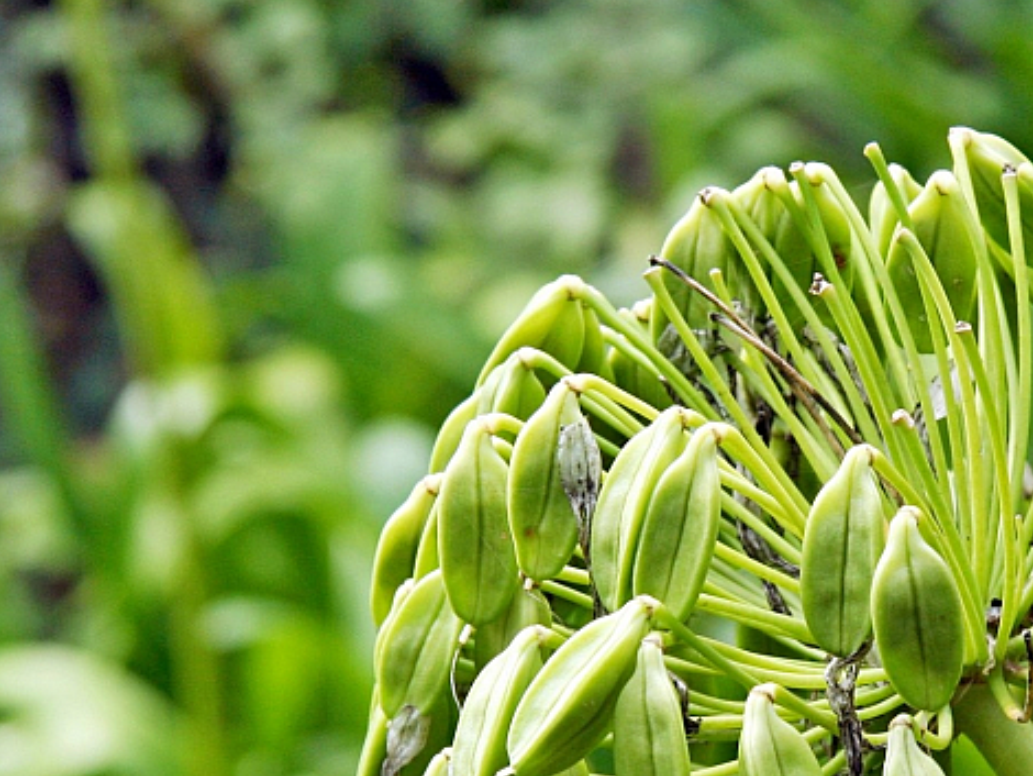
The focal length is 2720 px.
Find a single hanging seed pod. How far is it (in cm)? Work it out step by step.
Location: (842, 555)
Edge pixels: (831, 653), (858, 445)
Apparent span = √((858 - 831)² + (653 - 445)²) = 210 px
True span ≈ 2.7 cm
Depth = focal length · true span / apparent span = 2720 · 2.7 / 210 = 35.0 cm
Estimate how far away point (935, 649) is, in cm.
34.0
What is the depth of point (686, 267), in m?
0.414
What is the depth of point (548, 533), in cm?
35.9
